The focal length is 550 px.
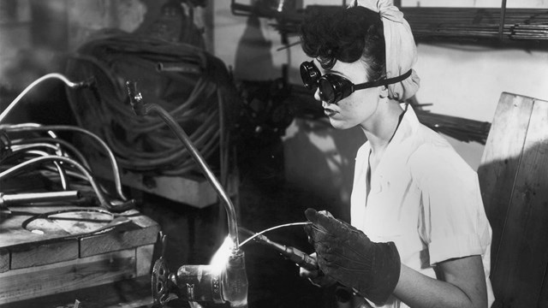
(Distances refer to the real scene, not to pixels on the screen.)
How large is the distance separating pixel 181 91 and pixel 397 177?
2.44m

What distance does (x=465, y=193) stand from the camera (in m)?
1.29

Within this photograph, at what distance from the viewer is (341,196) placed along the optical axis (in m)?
2.88

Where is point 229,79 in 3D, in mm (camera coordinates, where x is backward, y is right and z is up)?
(-3453, -278, 473)

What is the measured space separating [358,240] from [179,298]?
21.1 inches

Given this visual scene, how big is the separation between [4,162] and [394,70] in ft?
5.31

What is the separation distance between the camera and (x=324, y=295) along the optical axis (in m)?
2.82

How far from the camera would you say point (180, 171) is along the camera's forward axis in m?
3.50

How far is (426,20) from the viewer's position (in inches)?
91.7

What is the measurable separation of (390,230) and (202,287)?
0.51 meters

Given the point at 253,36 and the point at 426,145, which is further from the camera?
the point at 253,36

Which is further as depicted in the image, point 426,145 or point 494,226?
point 494,226

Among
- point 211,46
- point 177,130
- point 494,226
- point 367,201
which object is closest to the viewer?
point 177,130

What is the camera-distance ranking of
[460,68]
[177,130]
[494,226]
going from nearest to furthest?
[177,130], [494,226], [460,68]

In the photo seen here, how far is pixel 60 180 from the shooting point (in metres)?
2.21

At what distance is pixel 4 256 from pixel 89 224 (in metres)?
0.29

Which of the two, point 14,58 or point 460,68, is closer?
point 460,68

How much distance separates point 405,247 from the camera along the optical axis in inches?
55.7

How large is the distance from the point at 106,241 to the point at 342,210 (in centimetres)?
153

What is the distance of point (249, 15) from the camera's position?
3.79 metres

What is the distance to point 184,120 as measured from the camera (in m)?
3.37

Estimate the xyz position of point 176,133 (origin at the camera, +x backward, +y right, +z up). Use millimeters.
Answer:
(-1280, -227, 49)

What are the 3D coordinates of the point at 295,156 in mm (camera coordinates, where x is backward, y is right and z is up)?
(-3588, 143, -20)
